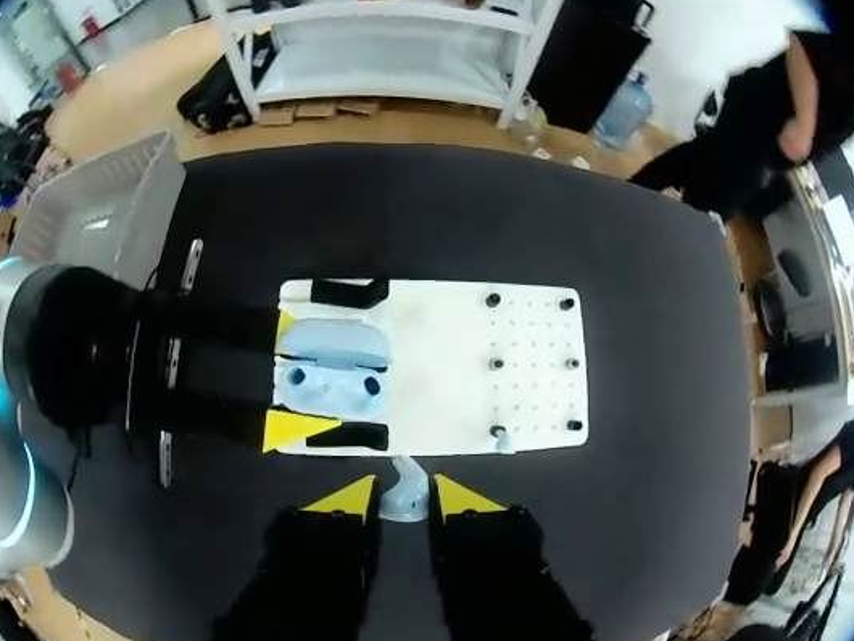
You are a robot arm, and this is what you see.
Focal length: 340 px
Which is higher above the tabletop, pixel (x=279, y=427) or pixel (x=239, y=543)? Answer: pixel (x=279, y=427)
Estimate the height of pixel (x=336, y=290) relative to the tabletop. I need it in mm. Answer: about 28 mm
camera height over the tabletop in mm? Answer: about 302 mm
